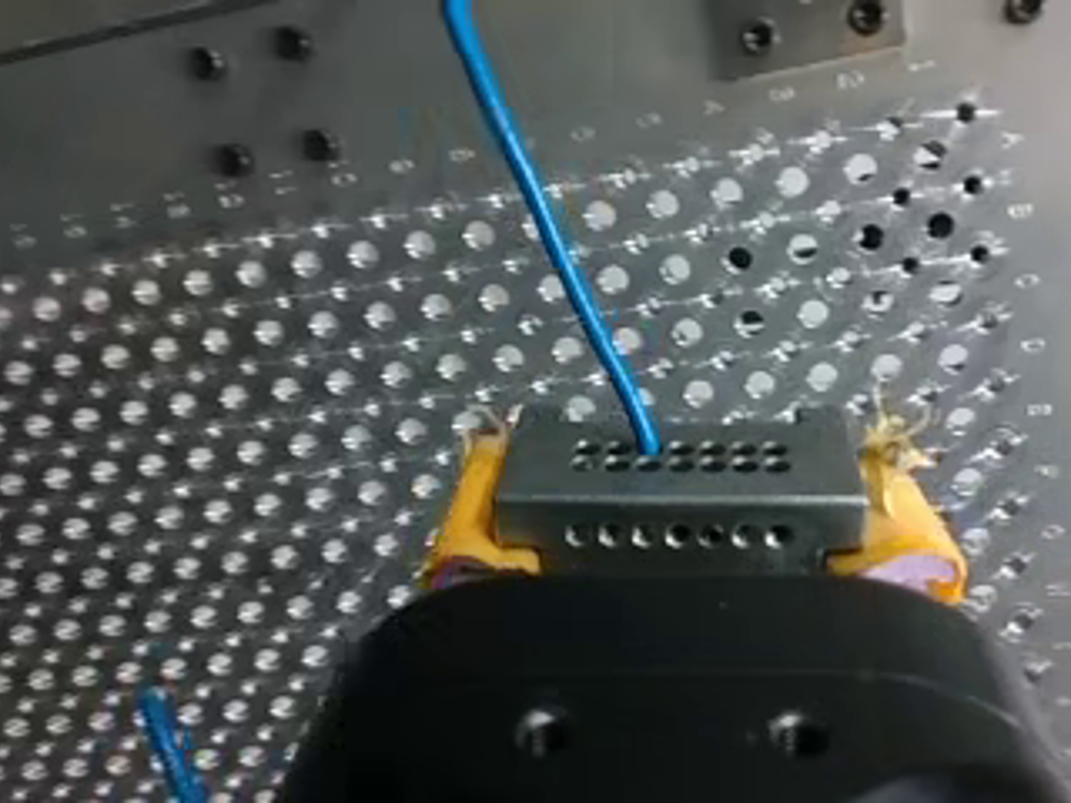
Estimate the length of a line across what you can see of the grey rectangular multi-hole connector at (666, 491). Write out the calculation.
True size ≈ 4.1 cm
Edge pixels: (500, 491), (861, 491)
Size in pixels = 861 - 500 = 361 px
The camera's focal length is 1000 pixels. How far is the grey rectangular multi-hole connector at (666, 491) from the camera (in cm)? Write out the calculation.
Distance = focal length · true size / size in pixels = 1000 · 4.1 / 361 = 11.4 cm
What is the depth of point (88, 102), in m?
0.325
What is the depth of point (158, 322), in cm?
34.4
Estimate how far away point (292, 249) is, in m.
0.329
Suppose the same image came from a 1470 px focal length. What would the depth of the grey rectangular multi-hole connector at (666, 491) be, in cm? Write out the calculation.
Distance = focal length · true size / size in pixels = 1470 · 4.1 / 361 = 16.7 cm
